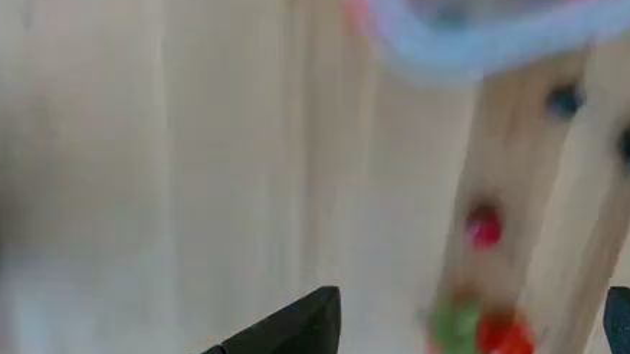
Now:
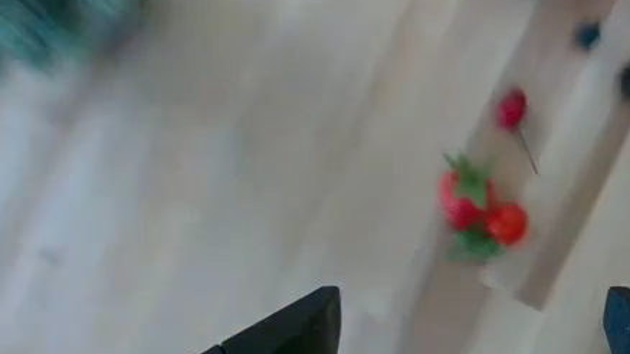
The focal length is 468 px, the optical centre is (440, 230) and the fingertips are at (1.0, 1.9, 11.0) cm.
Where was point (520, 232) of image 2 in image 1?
[527, 351]
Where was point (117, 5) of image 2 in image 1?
out of view
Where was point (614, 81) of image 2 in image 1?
[610, 144]
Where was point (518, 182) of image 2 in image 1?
[511, 298]
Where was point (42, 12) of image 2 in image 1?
out of view
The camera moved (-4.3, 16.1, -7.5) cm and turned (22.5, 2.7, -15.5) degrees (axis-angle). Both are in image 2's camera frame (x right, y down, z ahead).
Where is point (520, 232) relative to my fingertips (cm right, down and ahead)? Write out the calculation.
Match in image 1: (527, 351)
Lens distortion: small
Corrected for the turn = (527, 351) rotated by (-22.5, -2.7, 15.5) degrees = (449, 601)
Disparity in y = 601 - 232 = 369 px
Pixels from centre = 601 - 230 = 371 px
Depth = (focal length * move down - pixels from centre * move ahead) / disparity = (468 * 16.1 - 371 * (-7.5)) / 369 = (7534.8 - (-2782.5)) / 369 = 10317.3 / 369 = 28.0 cm
Right of the camera = (x - centre x) * depth / focal length = (520 - 440) * 28.0 / 468 = 4.8 cm
Down from the camera = (y - centre y) * depth / focal length = (232 - 230) * 28.0 / 468 = 0.1 cm
Offset = (right, down, depth) - fingertips = (4.8, 0.1, 28.0) - (1.0, 1.9, 11.0) = (3.8, -1.8, 17.0) cm
Between the fingers? no
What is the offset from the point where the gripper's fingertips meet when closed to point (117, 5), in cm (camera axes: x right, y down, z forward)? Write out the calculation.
Match in image 1: out of view, so can't triangulate
Depth ~ 21.1 cm
Right of the camera ~ -14.8 cm
Down from the camera ~ -10.3 cm
Offset = (right, down, depth) - fingertips = (-14.8, -10.3, 21.1) - (1.0, 1.9, 11.0) = (-15.8, -12.2, 10.1) cm
Between the fingers? no
